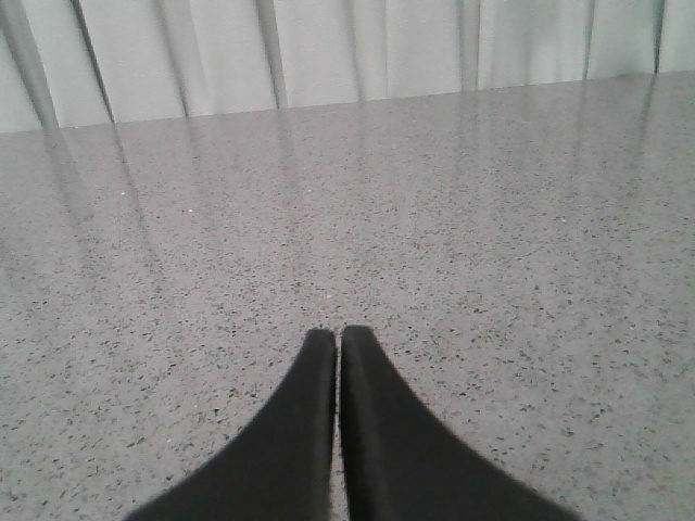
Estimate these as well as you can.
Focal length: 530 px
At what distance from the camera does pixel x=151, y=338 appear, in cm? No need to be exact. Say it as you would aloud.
twenty-nine centimetres
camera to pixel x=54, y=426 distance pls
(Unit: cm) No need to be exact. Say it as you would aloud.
twenty-four centimetres
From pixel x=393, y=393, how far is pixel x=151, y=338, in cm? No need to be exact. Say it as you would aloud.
twenty-three centimetres
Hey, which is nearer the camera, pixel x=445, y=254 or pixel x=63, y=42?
pixel x=445, y=254
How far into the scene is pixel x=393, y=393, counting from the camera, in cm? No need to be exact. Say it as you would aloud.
nine centimetres
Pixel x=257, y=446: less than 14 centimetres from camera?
yes
